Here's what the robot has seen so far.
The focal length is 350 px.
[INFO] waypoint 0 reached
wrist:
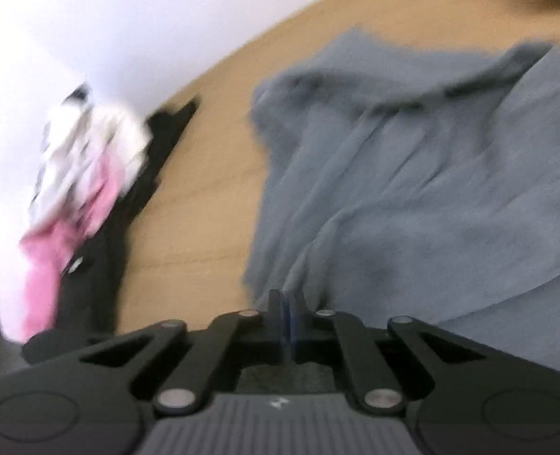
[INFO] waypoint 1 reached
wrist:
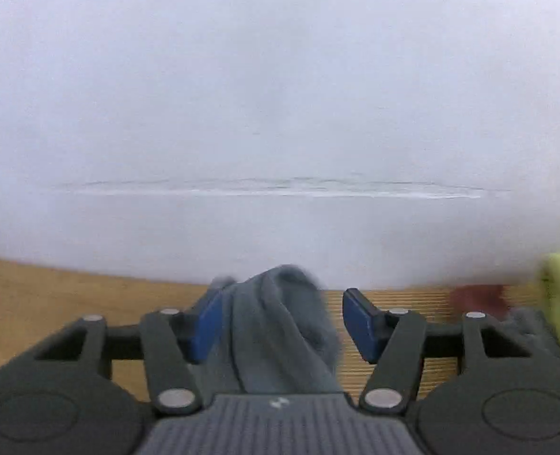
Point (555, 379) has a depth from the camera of 5cm.
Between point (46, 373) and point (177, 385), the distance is 3cm.
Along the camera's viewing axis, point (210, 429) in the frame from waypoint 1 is 5cm out.
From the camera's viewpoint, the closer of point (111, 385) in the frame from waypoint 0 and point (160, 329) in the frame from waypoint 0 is point (111, 385) in the frame from waypoint 0.
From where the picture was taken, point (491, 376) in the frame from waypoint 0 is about 6cm away.
